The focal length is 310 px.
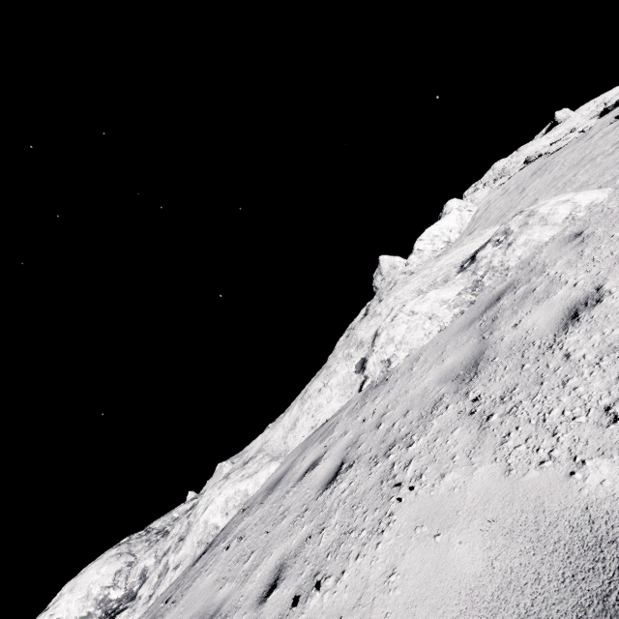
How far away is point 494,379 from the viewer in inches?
118

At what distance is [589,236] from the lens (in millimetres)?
4109

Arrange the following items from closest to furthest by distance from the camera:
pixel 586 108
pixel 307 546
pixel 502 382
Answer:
pixel 502 382 < pixel 307 546 < pixel 586 108

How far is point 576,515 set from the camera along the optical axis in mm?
1524

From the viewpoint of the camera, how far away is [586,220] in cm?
476

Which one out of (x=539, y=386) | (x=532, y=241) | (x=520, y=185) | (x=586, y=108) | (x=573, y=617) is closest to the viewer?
(x=573, y=617)

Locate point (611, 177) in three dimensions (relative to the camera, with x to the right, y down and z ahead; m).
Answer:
(5.71, -2.49, 5.84)

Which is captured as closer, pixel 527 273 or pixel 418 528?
pixel 418 528

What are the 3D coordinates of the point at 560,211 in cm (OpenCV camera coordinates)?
(439, -172, 541)

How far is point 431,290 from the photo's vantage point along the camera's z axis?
6762mm

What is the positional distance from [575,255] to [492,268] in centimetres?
201

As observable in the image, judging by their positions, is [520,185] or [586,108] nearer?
[520,185]

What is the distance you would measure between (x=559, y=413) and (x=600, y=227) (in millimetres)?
3474

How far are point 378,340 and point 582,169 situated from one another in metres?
7.52

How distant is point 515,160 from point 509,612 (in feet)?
240

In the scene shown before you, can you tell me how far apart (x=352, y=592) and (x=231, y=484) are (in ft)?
20.6

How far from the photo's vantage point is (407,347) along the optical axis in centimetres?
607

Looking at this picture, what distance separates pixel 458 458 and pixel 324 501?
6.13 feet

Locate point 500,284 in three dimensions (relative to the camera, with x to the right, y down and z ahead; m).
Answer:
(3.24, -0.42, 5.25)

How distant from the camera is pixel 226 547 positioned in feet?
15.9

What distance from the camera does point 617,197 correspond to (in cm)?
466

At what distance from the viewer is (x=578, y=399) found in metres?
2.06

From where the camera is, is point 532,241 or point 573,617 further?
point 532,241
